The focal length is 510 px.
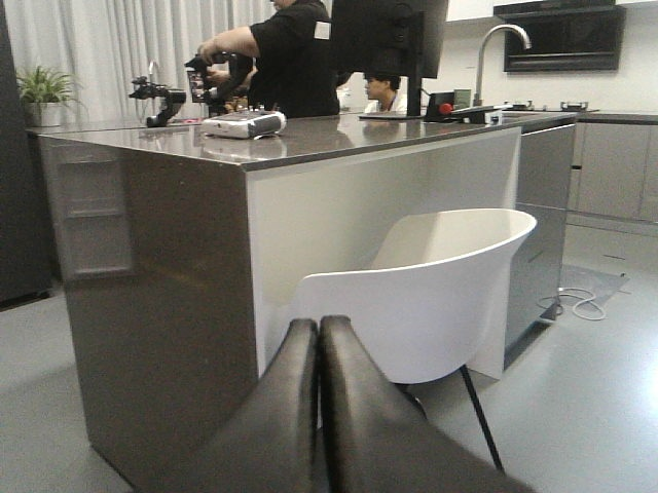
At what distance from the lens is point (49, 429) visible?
1603 mm

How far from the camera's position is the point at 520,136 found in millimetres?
1665

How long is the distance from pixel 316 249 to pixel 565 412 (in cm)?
112.0

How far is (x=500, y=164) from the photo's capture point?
169.1 cm

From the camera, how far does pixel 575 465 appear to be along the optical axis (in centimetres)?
146.0

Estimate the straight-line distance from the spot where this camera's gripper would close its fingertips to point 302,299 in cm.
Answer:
87.6

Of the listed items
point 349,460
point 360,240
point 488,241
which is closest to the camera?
point 349,460

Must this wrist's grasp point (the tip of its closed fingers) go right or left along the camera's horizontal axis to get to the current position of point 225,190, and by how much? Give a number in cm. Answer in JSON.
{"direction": "left", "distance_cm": 15.2}

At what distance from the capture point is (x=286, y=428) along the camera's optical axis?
0.07 m

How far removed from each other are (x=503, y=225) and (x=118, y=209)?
0.88m

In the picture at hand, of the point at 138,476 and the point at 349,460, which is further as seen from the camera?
the point at 138,476

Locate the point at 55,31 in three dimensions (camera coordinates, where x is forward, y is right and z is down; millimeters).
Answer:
(3193, -1630, -1199)

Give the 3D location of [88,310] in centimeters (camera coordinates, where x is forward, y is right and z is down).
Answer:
(131.5, -58.6, 22.3)

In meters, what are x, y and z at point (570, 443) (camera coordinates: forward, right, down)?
(1.554, 0.764, 0.665)

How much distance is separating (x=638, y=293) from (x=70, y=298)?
8.954 feet

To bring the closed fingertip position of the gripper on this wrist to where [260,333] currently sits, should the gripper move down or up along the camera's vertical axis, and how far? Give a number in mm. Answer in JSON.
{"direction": "down", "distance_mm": 162}

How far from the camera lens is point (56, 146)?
47.10 inches

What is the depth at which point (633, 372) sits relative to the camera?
76.98 inches

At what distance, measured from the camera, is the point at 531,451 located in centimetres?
152.5

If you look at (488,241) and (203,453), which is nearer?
(203,453)

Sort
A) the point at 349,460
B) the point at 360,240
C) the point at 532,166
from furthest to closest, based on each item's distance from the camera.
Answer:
1. the point at 532,166
2. the point at 360,240
3. the point at 349,460

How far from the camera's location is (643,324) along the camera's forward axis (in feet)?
7.73

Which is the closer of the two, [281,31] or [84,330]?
[84,330]

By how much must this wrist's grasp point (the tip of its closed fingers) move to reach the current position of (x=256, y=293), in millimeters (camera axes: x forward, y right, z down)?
(751, -105, 89)

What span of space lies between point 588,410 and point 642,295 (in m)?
1.28

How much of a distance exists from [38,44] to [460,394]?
3.08m

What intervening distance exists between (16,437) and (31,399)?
0.702 ft
